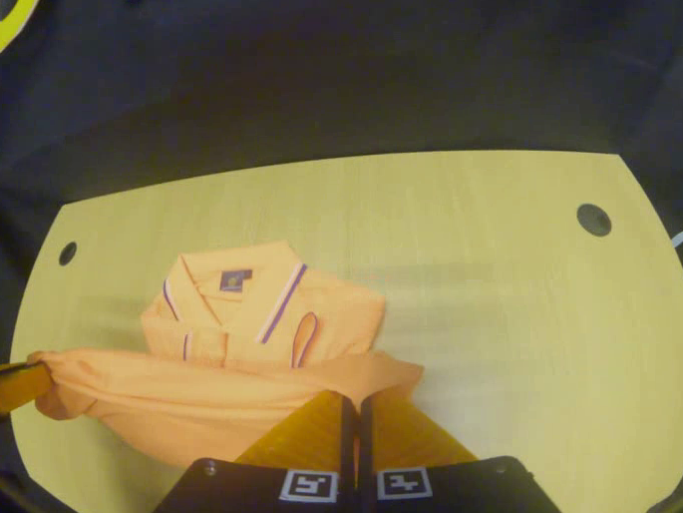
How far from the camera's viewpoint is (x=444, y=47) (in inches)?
10.45

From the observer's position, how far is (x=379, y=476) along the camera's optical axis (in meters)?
0.065

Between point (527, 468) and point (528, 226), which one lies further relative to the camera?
point (528, 226)

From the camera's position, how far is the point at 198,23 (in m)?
0.230

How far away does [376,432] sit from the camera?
96 mm

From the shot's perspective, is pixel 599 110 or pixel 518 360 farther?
pixel 599 110

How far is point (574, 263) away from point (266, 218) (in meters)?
0.401

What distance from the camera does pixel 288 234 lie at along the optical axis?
15.90 inches

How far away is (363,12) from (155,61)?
25.3 centimetres

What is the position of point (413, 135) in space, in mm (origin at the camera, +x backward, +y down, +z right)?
(-404, -189, 98)

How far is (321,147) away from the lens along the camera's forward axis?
1.426 ft

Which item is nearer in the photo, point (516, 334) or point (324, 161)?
point (516, 334)

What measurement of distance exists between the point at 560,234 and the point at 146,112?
23.02 inches

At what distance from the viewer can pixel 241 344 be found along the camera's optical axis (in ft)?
1.054

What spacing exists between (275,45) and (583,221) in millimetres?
448

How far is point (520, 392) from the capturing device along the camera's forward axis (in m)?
0.244

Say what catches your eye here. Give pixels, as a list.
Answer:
- shirt (213, 389)

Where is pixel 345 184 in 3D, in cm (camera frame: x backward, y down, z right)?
(-43.7, -11.4, 0.5)
